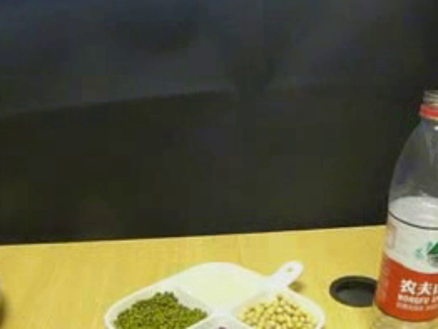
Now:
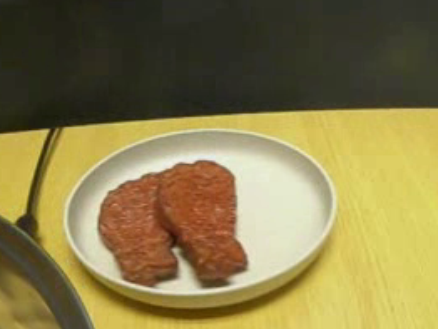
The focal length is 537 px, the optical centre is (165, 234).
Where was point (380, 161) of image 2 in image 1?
[80, 284]
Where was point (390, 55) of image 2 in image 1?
[130, 189]
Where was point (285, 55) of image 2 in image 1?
[37, 192]
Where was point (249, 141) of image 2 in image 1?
out of view
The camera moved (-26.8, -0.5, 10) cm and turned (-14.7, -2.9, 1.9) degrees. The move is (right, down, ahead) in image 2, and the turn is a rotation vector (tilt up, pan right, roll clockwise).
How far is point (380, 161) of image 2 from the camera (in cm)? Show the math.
In image 1: (80, 284)
Lens distortion: too large to triangulate
Depth by eye ≈ 47.8 cm
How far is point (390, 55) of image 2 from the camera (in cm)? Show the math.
In image 1: (130, 189)
Lens distortion: too large to triangulate
Depth by eye ≈ 53.5 cm
